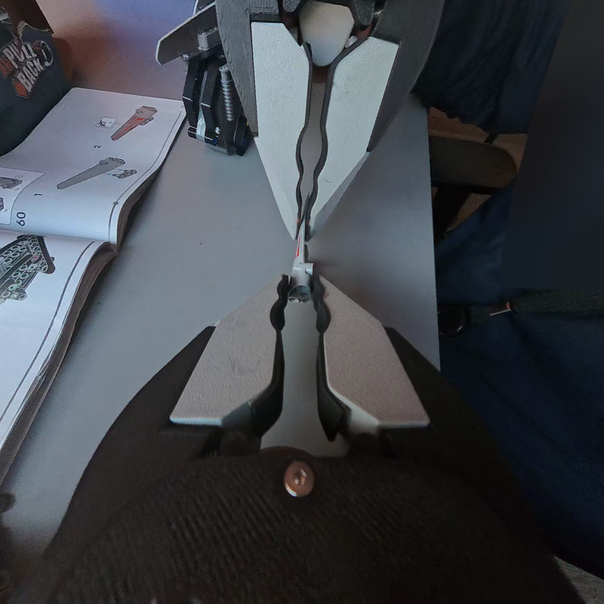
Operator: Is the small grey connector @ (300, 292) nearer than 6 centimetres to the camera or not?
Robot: No
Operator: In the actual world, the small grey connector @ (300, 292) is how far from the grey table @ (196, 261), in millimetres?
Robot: 98 millimetres
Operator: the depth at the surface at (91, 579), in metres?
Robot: 0.038 metres
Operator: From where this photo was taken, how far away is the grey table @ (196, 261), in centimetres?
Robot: 19.1 centimetres
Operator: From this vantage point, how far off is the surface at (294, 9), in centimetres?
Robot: 10.1 centimetres
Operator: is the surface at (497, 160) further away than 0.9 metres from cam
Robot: No
